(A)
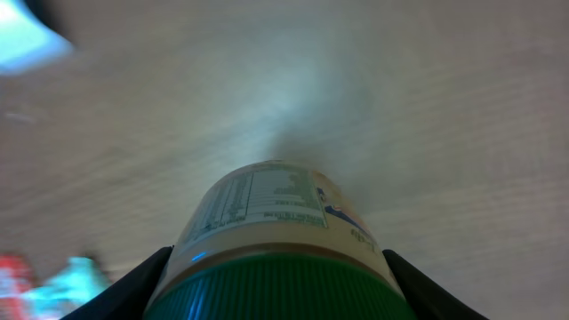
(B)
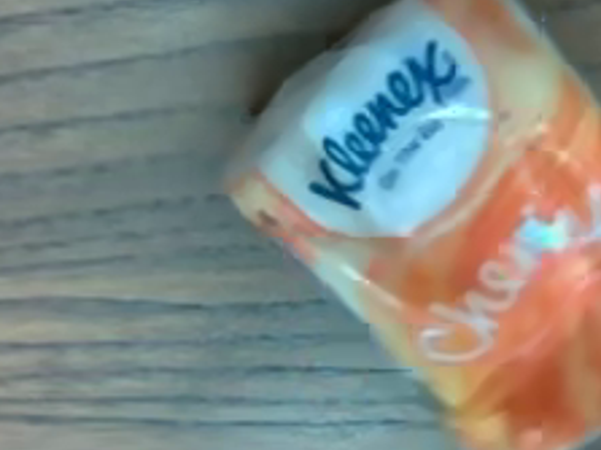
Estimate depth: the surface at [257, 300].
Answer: 16.6 centimeters
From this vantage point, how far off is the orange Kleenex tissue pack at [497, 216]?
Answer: 12.5 centimeters
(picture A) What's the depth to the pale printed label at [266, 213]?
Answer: 7.6 centimeters
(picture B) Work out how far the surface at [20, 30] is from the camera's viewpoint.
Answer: 15.2 centimeters
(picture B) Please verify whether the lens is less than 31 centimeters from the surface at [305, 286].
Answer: yes
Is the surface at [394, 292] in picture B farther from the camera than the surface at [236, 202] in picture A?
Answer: yes
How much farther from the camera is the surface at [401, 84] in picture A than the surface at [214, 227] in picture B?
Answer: 12.4 centimeters
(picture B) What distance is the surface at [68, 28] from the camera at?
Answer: 15.1 centimeters
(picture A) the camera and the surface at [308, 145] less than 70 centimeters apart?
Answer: yes
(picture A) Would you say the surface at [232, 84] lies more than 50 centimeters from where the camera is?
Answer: no
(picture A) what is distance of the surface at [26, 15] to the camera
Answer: 25.4 centimeters
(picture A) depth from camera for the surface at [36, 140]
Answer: 29.8 centimeters
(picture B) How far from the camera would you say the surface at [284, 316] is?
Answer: 16.7 centimeters
